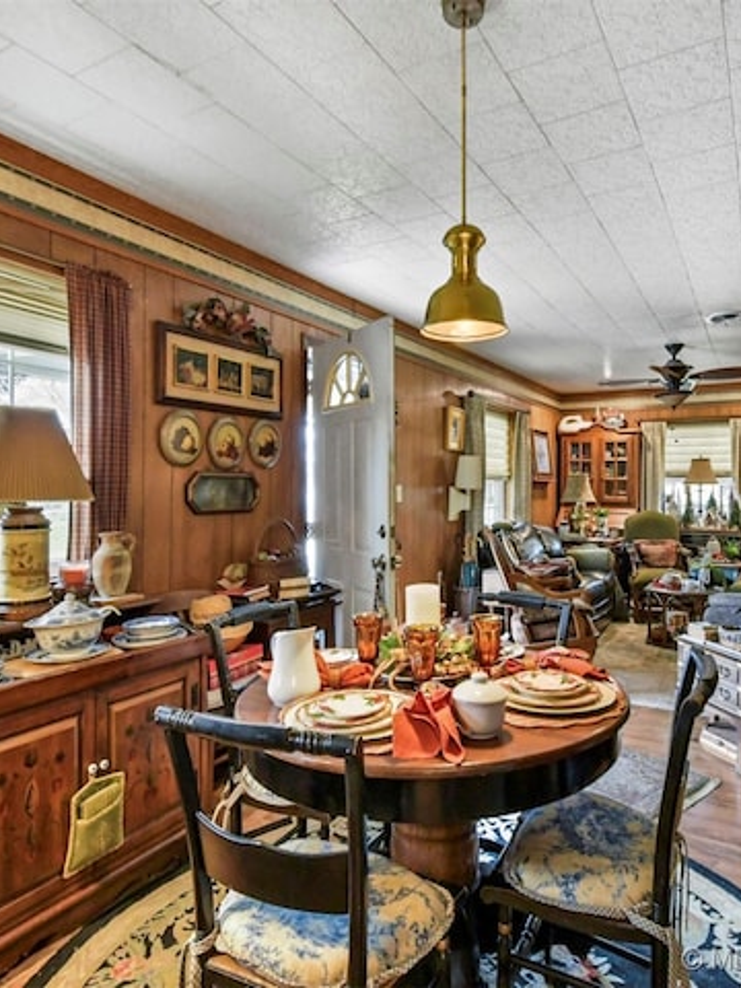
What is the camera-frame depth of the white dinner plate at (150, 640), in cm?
229.7
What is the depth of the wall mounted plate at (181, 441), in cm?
304.5
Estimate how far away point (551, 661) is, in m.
1.879
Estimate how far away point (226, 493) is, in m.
3.260
